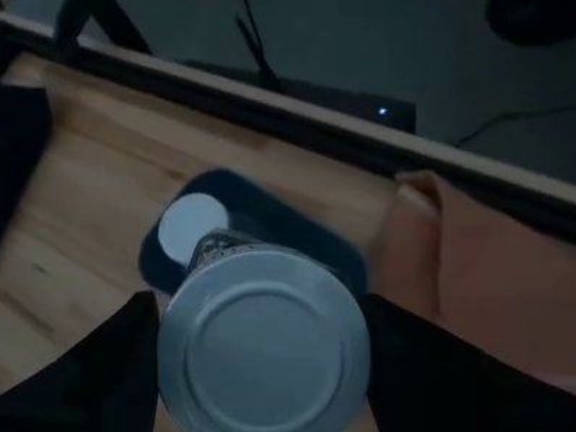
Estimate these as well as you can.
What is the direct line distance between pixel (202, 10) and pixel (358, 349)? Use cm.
I'd say 177.5 centimetres.
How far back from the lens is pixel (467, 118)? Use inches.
Pixel (467, 118) sits about 52.1 inches away.
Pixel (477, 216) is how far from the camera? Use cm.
That's 33.5 centimetres.
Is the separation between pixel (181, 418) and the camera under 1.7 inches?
Nope.
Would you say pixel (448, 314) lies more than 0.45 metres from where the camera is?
Nope.
